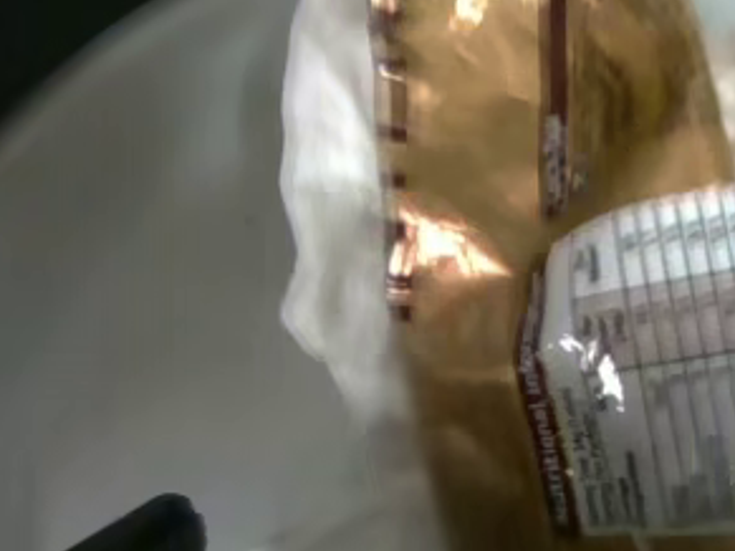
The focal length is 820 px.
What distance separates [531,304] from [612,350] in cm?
1.1

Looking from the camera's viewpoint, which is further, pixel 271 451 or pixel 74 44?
pixel 74 44

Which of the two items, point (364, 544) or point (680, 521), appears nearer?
point (680, 521)

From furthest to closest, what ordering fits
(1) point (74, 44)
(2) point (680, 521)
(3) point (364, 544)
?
1. (1) point (74, 44)
2. (3) point (364, 544)
3. (2) point (680, 521)

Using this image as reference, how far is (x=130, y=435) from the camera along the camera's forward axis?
130 mm

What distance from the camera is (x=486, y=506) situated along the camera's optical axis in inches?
3.34

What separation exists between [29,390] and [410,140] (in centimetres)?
7.3

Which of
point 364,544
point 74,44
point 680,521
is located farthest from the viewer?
point 74,44

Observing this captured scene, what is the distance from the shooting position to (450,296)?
0.281 feet

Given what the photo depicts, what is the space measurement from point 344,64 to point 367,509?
0.201ft

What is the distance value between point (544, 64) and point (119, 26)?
0.09 meters

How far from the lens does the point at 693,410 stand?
0.223ft

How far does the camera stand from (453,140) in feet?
0.28

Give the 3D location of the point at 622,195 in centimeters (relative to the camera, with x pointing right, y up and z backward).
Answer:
(2.4, 0.7, -7.4)

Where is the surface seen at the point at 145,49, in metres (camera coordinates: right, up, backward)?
(-0.030, 0.032, -0.121)

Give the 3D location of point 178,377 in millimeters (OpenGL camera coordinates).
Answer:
(-27, -15, -130)

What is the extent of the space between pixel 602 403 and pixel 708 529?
0.048 ft

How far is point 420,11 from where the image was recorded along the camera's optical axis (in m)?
0.08

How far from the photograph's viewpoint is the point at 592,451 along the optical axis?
0.07m

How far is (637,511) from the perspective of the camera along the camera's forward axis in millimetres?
72

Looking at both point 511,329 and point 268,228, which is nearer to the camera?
point 511,329

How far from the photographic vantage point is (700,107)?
7.2 centimetres
